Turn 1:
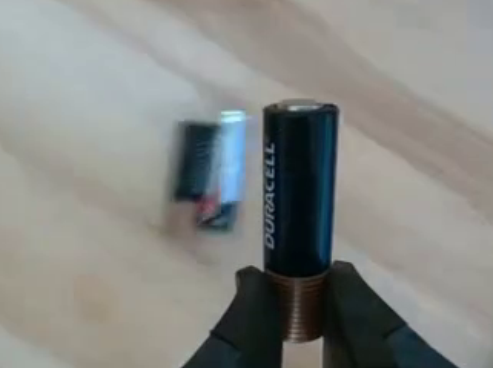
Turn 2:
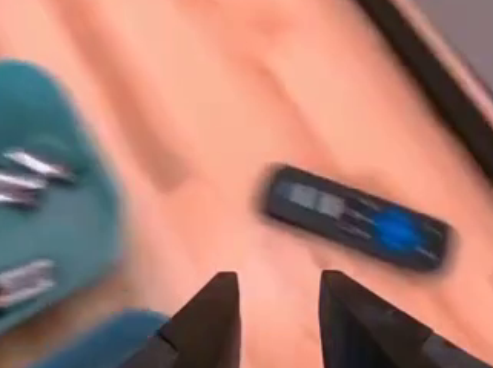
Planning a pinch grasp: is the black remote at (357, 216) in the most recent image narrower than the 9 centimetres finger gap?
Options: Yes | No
Yes
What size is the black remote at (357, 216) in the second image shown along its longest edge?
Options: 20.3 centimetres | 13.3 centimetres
13.3 centimetres
